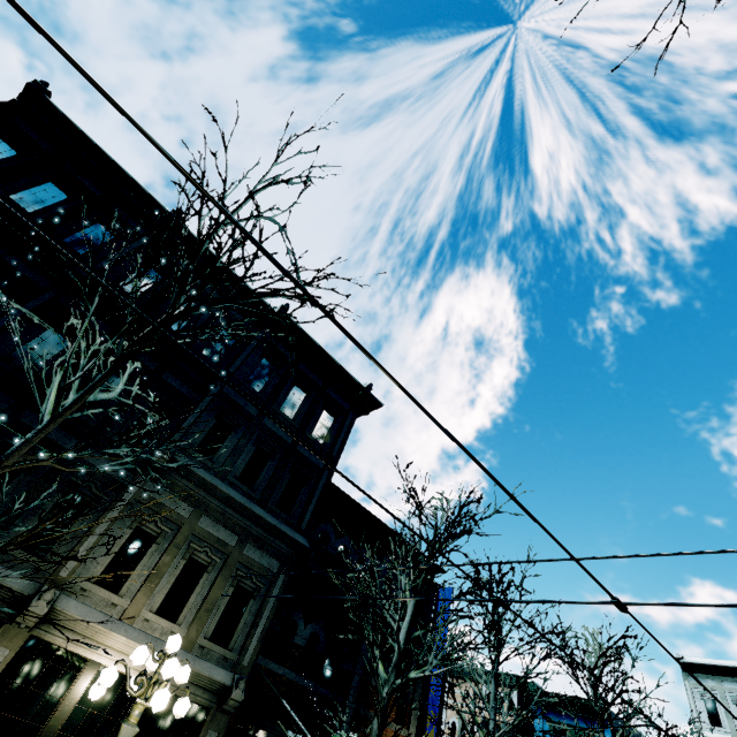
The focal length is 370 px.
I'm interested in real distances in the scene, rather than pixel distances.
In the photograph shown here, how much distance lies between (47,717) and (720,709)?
118 feet

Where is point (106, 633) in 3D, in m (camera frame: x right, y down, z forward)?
(-5.69, 5.77, 8.01)

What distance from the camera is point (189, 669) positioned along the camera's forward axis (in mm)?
5914

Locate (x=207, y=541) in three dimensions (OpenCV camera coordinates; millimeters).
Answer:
(-4479, 4832, 10273)

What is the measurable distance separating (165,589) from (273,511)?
353 cm

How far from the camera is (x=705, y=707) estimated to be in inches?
940

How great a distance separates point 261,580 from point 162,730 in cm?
357

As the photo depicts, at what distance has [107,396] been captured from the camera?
743 centimetres

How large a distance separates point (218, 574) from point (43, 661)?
3672 mm

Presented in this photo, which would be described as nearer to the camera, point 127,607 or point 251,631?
point 127,607

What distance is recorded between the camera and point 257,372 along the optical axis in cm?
1372

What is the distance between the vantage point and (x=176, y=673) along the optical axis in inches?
230

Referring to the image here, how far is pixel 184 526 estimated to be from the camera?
9992mm

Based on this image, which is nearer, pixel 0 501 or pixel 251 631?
pixel 0 501

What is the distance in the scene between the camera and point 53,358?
979 cm

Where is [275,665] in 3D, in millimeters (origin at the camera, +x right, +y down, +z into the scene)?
(-2659, 8506, 10570)

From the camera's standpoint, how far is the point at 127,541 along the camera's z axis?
918 cm

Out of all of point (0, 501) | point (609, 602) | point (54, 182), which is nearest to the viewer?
point (609, 602)

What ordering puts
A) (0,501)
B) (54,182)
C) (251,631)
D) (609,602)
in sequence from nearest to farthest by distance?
(609,602), (0,501), (251,631), (54,182)

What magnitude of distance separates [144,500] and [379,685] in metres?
7.29

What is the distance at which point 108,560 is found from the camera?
8.78m

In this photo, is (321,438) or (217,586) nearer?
(217,586)

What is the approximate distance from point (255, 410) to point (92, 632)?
22.3ft
